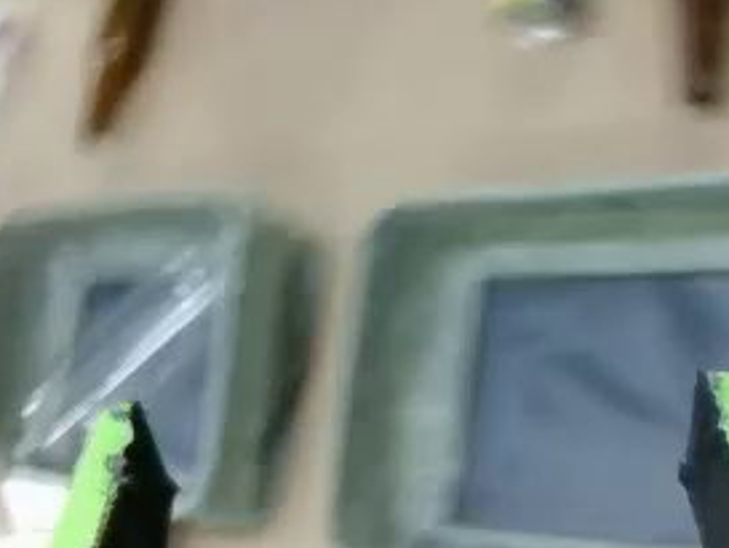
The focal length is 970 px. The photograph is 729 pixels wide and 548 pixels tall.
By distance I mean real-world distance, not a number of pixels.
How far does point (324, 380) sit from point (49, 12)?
0.616 m

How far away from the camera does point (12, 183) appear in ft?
3.223

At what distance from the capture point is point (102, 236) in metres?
0.797

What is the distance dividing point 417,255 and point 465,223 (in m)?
0.045

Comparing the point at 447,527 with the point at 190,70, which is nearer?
the point at 447,527

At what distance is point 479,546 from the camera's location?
0.582m

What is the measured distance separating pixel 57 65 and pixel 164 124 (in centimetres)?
21.7

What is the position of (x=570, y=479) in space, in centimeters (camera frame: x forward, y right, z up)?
(57.4, 12.3, -12.6)

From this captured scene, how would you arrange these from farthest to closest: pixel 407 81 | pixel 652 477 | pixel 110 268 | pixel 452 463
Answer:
1. pixel 110 268
2. pixel 407 81
3. pixel 452 463
4. pixel 652 477

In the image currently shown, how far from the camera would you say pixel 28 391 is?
2.694 ft

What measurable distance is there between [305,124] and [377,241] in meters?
0.223

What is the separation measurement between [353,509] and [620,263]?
0.221 m

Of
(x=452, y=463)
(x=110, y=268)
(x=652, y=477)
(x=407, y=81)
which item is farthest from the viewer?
(x=110, y=268)

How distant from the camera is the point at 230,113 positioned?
0.831 m

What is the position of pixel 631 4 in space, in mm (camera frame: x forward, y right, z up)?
(647, 188, 188)

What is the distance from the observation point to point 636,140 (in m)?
0.617

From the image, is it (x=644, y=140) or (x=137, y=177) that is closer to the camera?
(x=644, y=140)

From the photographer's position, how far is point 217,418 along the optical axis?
626mm

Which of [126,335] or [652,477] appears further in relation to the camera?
[126,335]

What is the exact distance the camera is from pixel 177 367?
0.770 metres

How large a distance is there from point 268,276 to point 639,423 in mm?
271

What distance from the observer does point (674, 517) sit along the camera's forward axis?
1.741 ft

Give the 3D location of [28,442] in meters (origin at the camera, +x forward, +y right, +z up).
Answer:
(0.811, -0.293, -0.151)
